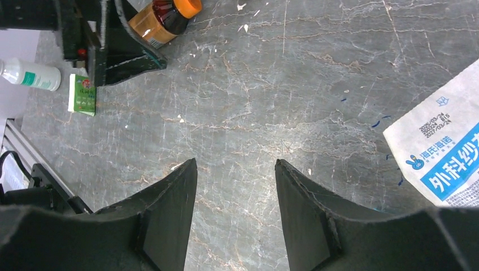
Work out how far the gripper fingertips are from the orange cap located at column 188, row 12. Something like 196 mm.
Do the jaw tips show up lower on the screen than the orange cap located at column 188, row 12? Yes.
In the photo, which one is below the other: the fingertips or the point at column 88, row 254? In the photo, the point at column 88, row 254 is below the fingertips.
